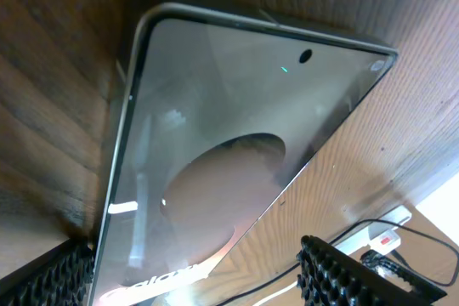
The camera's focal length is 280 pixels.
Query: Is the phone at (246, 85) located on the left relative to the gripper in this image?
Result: No
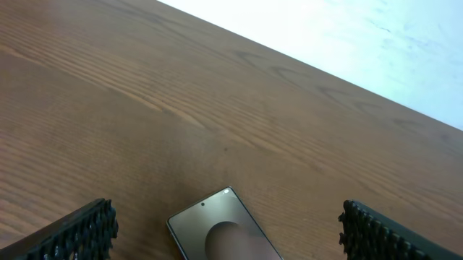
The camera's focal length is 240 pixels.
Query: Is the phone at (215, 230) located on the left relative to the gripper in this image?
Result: Yes
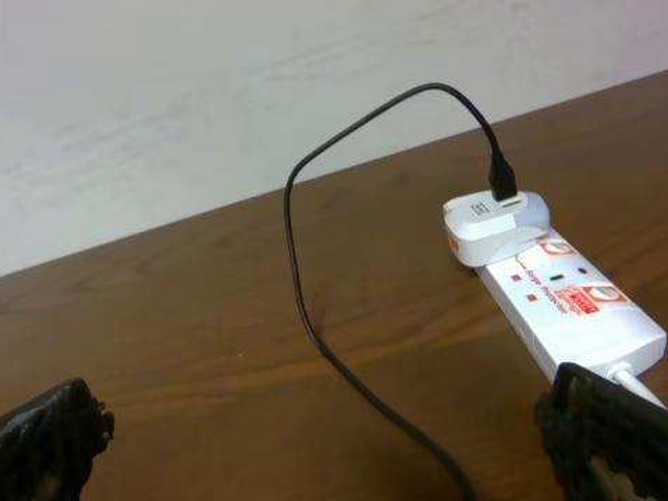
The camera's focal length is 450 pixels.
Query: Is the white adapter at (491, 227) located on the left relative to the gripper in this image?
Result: No
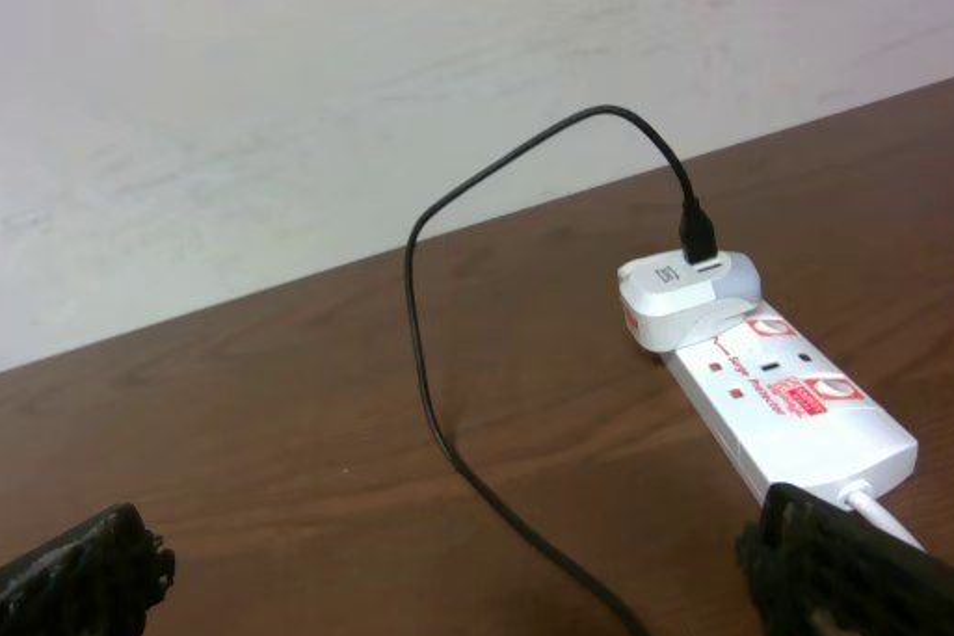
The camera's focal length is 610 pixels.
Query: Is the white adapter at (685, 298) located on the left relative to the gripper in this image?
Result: No
